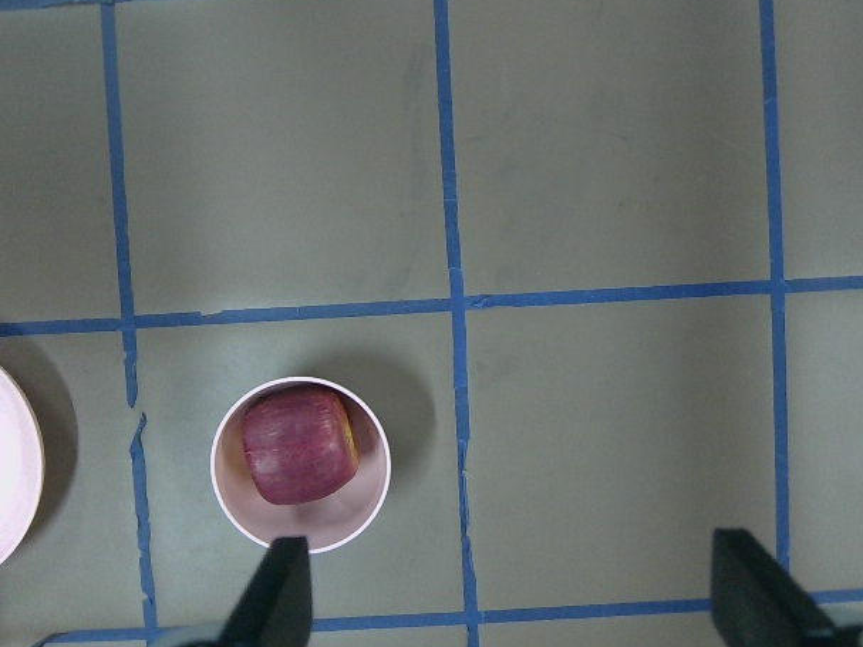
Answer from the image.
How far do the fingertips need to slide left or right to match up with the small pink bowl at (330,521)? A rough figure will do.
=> left 105 millimetres
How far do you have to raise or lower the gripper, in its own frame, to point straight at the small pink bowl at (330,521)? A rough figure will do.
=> down 123 millimetres
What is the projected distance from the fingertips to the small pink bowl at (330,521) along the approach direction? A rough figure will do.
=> 295 millimetres
